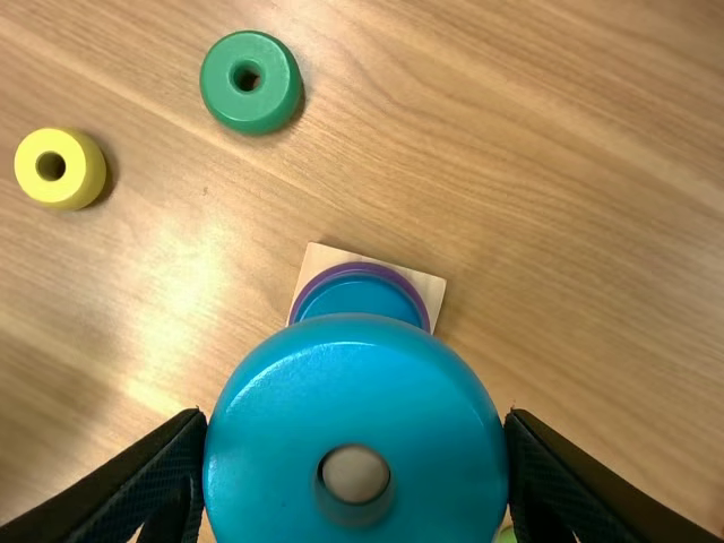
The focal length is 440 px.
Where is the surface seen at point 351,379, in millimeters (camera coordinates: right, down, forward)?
(-1, 19, 80)

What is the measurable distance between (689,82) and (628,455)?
0.235 m

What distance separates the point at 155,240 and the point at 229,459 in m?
0.223

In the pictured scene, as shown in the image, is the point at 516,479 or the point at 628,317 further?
the point at 628,317

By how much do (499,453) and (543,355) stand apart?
0.212m

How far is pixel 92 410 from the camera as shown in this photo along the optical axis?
0.916ft

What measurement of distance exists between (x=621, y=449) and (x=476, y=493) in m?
0.256

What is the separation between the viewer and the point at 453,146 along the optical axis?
10.51 inches

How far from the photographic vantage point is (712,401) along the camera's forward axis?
275mm

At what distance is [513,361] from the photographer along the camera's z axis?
27.4 cm

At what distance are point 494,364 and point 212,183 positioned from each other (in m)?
0.209

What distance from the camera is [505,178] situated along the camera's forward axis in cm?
26.8

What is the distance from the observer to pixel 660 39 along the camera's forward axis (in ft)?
0.859

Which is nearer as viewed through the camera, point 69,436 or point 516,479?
point 516,479

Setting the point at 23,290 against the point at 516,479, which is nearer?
the point at 516,479

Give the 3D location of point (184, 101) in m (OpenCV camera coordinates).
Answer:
(-0.104, -0.106, 0.267)

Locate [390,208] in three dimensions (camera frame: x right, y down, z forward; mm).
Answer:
(22, -40, 270)

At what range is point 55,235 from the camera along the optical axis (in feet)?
0.896

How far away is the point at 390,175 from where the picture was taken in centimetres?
26.9

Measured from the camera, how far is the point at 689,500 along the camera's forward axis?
0.915ft

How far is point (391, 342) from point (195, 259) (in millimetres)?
220
